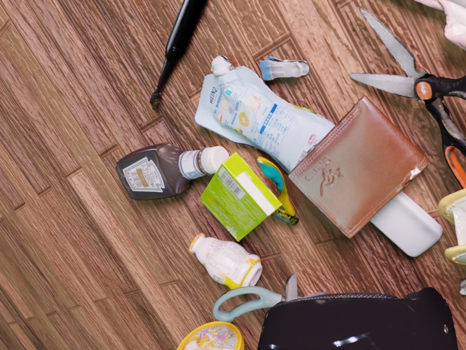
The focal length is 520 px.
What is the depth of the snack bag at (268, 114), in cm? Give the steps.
Edges: (205, 76), (322, 139)
Actual size: about 15.9 cm
Size in pixels = sqrt((322 - 205)^2 + (139 - 76)^2) = 133 px
Depth = focal length * actual size / size in pixels = 520 * 15.9 / 133 = 62.2 cm
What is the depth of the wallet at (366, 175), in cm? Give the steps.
Edges: (399, 129), (319, 209)
Actual size: about 12.2 cm
Size in pixels = sqrt((399 - 319)^2 + (209 - 129)^2) = 113 px
Depth = focal length * actual size / size in pixels = 520 * 12.2 / 113 = 56.1 cm
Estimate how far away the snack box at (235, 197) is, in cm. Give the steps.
Edges: (222, 162), (269, 215)
Actual size: about 9.3 cm
Size in pixels = sqrt((269 - 222)^2 + (215 - 162)^2) = 71 px
Depth = focal length * actual size / size in pixels = 520 * 9.3 / 71 = 68.1 cm
